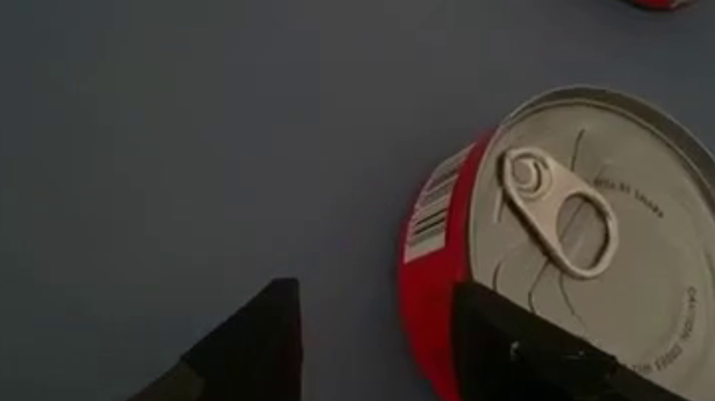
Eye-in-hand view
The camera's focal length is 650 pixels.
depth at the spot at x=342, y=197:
6.0 inches
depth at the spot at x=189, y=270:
5.2 inches
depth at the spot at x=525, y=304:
5.1 inches
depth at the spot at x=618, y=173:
5.9 inches
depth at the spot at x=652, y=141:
6.2 inches
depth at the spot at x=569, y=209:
5.5 inches
